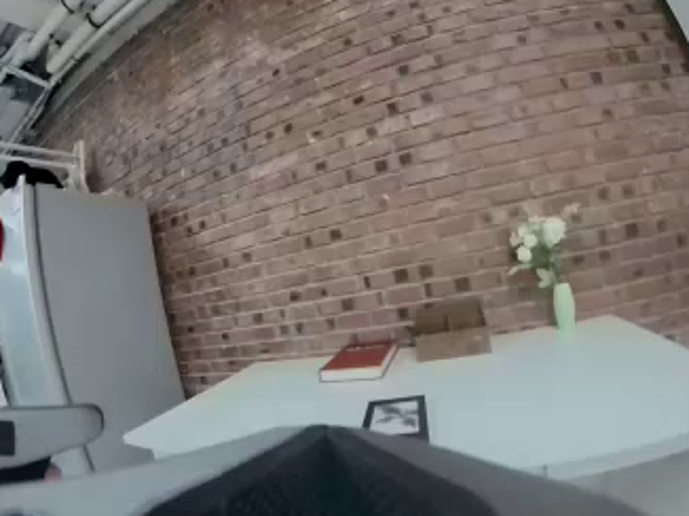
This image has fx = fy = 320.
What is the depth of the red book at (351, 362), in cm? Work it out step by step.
Real span ≈ 17.6 cm
Opposite edges: (327, 365), (392, 359)
Apparent span = √((392 - 327)² + (365 - 359)²) = 65 px
Depth = focal length × real span / apparent span = 320 × 17.6 / 65 = 86.6 cm
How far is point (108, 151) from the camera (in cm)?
139.8
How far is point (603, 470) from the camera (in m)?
0.297
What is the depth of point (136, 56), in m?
1.304
